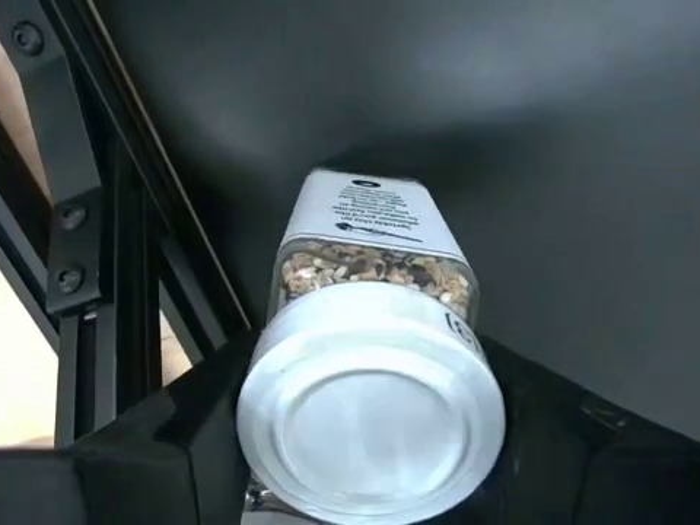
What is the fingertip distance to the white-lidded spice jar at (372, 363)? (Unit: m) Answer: around 0.035m
